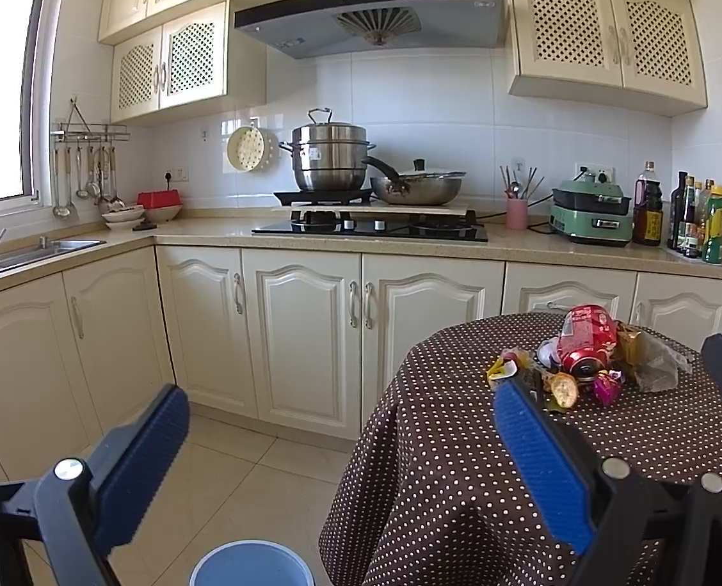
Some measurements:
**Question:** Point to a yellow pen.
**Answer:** No yellow pen in view

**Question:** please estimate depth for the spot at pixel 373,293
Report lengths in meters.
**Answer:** 1.16 m

